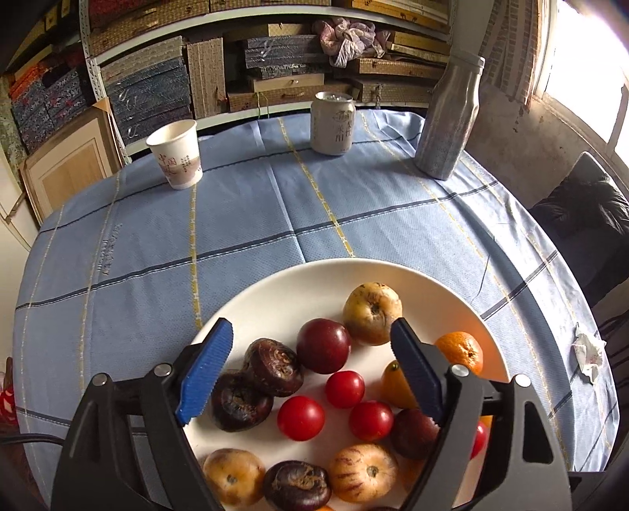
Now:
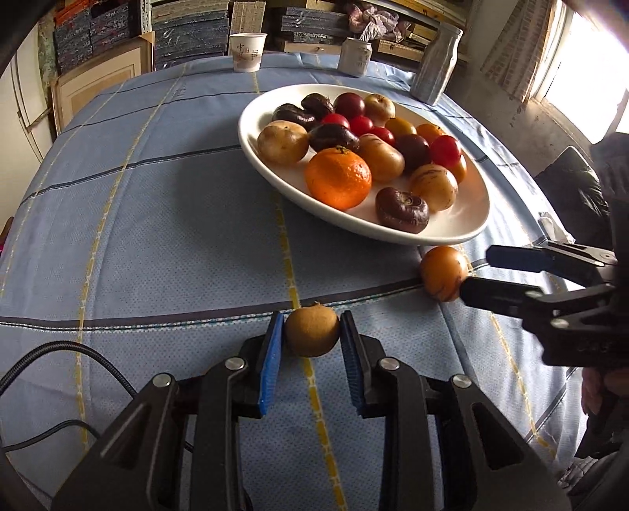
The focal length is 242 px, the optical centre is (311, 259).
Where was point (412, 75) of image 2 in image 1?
[411, 118]
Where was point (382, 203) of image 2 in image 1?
out of view
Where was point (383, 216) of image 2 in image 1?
out of view
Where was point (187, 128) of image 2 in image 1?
[122, 370]
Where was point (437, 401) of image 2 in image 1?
on the gripper
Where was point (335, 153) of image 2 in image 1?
out of view
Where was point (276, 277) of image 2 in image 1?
out of view
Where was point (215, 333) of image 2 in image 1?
out of view
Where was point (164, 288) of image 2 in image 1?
out of view
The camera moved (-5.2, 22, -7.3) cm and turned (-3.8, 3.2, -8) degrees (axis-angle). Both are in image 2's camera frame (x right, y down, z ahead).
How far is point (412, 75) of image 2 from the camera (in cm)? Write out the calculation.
Same point in image 1: (411, 118)
Lens distortion: too large to triangulate
Depth by eye ≈ 49.6 cm
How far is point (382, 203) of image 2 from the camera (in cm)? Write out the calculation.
Same point in image 1: out of view, so can't triangulate
Depth by eye ≈ 16.0 cm
